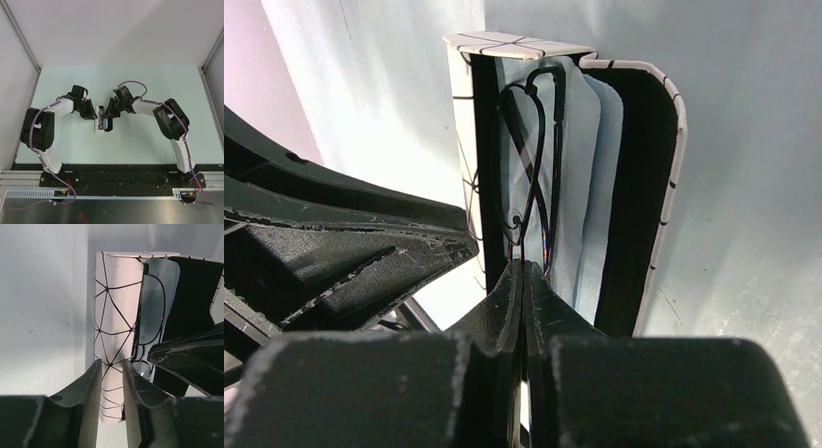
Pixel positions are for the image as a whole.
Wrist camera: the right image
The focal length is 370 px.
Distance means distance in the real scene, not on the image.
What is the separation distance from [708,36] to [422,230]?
11.4 centimetres

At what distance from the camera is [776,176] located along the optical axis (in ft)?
0.289

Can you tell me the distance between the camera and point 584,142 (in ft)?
0.406

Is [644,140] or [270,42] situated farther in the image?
[270,42]

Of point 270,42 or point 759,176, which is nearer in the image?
point 759,176

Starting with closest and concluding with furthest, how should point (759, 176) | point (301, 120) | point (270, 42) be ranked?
point (759, 176) < point (270, 42) < point (301, 120)

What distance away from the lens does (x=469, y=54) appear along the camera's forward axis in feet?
0.375

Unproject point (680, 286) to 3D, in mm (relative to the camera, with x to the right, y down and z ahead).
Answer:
(53, 21, 126)

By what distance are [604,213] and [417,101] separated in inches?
5.59

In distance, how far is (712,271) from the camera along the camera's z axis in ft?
0.372

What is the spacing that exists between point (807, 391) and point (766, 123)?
80 millimetres

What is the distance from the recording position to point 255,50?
1.455ft

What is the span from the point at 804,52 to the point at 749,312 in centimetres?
7.2

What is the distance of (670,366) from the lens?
0.105ft

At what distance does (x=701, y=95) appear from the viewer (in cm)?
9.4

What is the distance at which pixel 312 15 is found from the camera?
294 millimetres

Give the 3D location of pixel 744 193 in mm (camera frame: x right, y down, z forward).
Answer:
(57, -9, 96)
